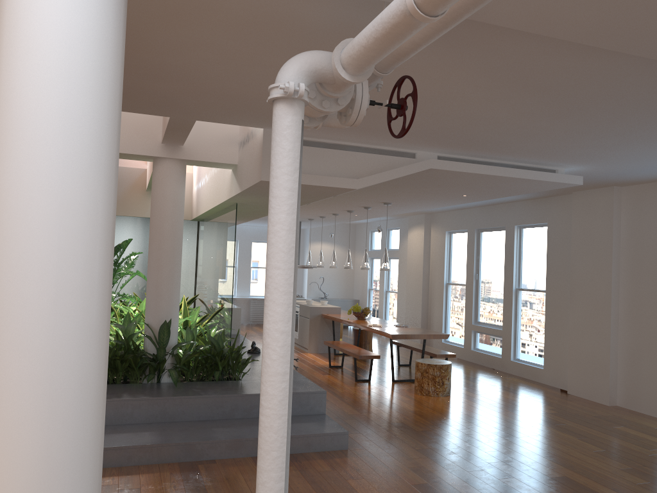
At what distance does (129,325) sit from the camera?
5605 millimetres

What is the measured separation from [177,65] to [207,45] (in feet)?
1.31

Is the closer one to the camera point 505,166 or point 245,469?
point 245,469

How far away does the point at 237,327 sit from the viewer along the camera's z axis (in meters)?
9.53

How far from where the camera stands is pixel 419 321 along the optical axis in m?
11.5

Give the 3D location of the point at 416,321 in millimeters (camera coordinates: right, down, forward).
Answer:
(1789, 1527, 11623)

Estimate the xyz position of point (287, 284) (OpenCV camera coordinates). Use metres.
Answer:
(-0.13, 0.12, 1.84)

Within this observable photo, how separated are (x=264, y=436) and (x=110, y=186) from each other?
35.8 inches

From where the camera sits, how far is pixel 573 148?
508 cm

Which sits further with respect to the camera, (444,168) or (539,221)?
(539,221)

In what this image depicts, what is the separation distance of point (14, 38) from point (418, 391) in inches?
256

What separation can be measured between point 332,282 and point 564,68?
12.1 metres

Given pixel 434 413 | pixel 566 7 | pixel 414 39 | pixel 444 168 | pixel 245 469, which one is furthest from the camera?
pixel 434 413

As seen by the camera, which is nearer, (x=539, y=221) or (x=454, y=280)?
(x=539, y=221)

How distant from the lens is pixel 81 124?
4.92 feet

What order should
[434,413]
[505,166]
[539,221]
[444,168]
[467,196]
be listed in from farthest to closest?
[539,221] → [467,196] → [434,413] → [505,166] → [444,168]

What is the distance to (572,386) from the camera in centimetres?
754

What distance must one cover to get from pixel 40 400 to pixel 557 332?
773 centimetres

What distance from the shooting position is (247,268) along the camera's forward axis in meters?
14.8

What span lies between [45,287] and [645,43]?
2.62 m

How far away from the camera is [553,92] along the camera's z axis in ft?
11.6

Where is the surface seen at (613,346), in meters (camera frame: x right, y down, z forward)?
(3.51, 1.24, 7.01)

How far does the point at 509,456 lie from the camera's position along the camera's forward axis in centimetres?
489
